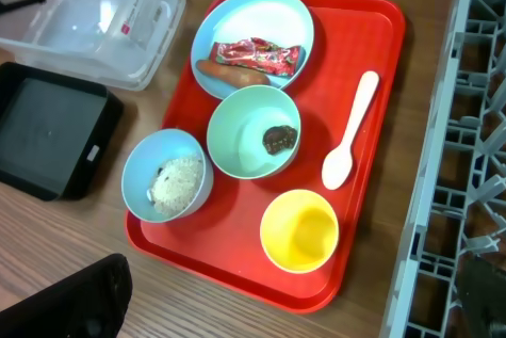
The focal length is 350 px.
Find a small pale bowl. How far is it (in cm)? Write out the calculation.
Position in the image: (259, 108)
Opposite edges: (254, 85), (254, 178)
Size in pixels = 178 - 85 = 93 px
Real size: about 11.6 cm
Distance from the camera = focal length * real size / size in pixels = 350 * 11.6 / 93 = 43.7 cm
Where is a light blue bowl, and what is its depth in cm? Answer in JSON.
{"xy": [263, 13], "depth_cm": 51.7}
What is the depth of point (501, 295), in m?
0.077
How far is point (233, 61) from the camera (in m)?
0.491
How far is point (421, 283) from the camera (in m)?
0.355
